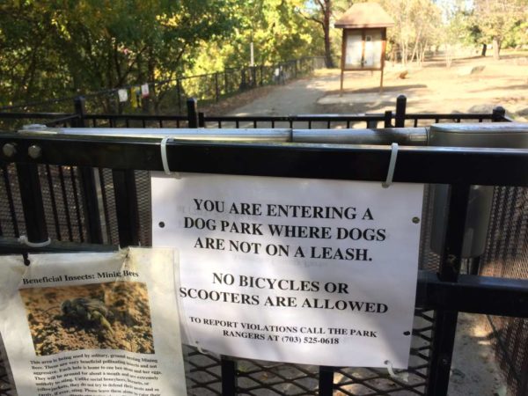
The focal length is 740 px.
Report the depth value at the fence post located at (88, 184). Give it in centimeters. -> About 296 centimeters
